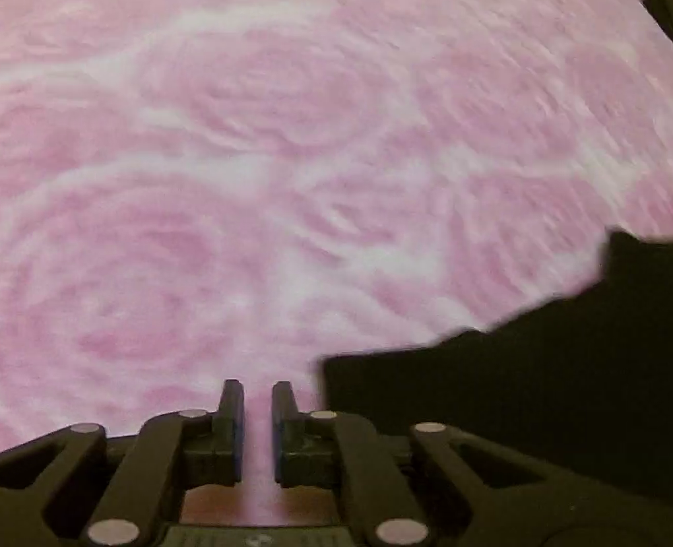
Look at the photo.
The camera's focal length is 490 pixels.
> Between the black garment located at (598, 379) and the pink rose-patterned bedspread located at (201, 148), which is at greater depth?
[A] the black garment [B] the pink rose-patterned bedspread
[B]
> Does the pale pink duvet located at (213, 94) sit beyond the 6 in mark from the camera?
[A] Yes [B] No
[A]
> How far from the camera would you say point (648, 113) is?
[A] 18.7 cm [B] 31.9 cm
[B]
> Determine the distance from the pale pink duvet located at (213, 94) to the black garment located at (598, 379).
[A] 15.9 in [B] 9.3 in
[B]
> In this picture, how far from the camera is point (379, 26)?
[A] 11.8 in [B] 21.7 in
[A]
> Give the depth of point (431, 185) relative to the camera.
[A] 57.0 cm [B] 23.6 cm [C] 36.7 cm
[B]
